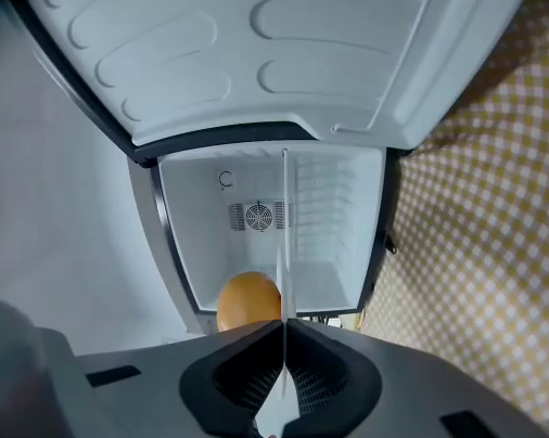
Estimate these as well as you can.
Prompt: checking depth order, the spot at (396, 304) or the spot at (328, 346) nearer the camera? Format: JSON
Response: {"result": "spot at (328, 346)"}

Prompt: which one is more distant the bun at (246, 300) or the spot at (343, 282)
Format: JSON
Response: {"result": "spot at (343, 282)"}

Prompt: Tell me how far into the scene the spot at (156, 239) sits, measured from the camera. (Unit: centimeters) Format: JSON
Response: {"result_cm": 133.0}

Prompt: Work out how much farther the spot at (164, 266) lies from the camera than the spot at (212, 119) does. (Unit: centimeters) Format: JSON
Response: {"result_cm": 119.8}

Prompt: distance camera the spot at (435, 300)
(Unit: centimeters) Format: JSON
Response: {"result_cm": 16.4}

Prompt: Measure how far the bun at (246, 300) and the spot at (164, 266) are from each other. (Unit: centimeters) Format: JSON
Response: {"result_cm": 167.3}

